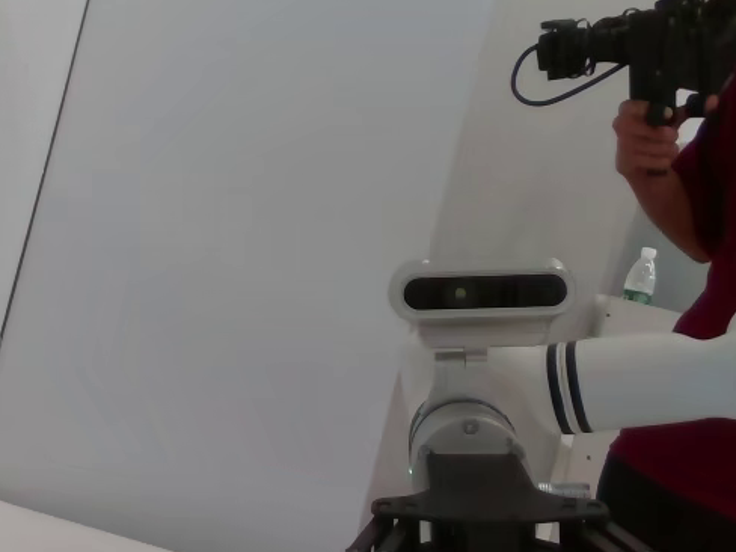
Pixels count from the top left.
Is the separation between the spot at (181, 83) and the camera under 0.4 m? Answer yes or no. no
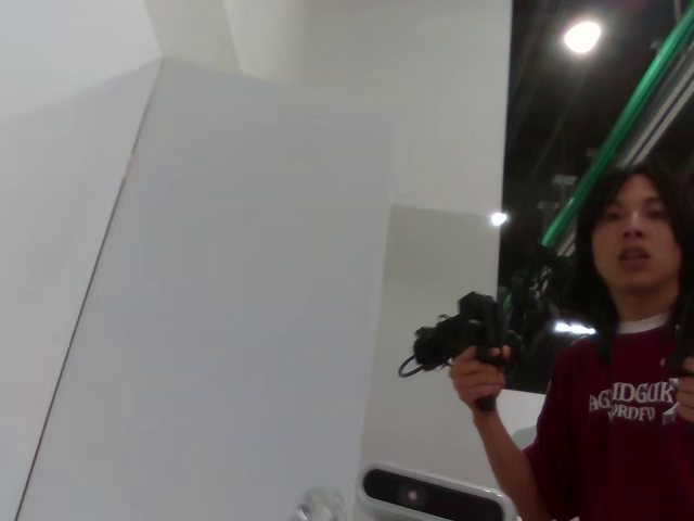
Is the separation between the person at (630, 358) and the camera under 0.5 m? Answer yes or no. no
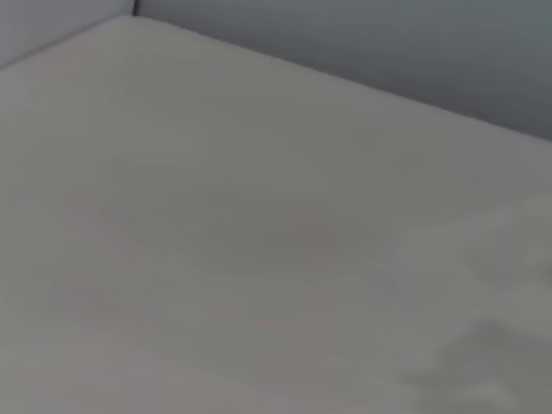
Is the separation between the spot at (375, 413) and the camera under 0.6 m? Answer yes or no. yes
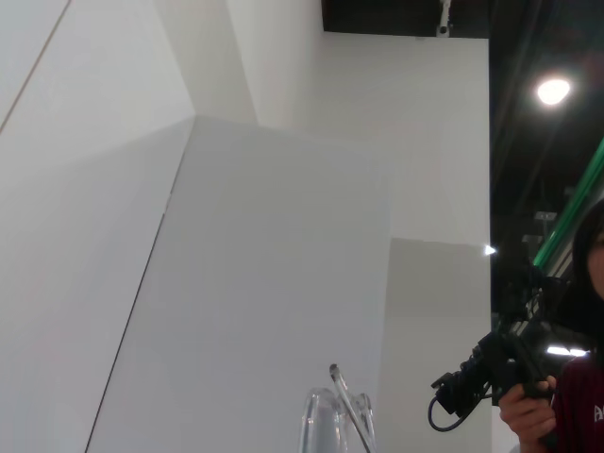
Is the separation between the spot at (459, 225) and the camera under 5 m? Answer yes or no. yes
